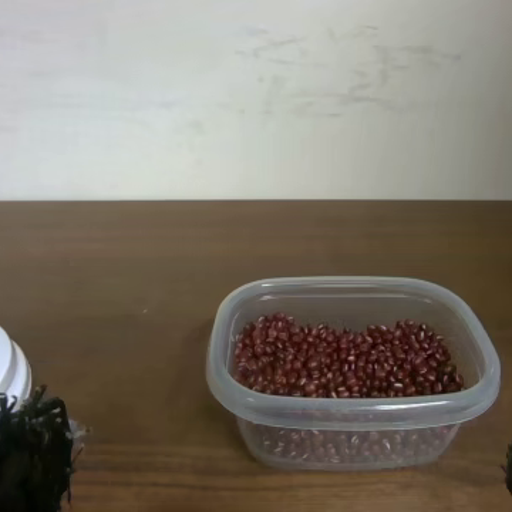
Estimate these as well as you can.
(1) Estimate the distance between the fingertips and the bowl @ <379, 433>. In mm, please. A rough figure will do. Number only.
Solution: 172
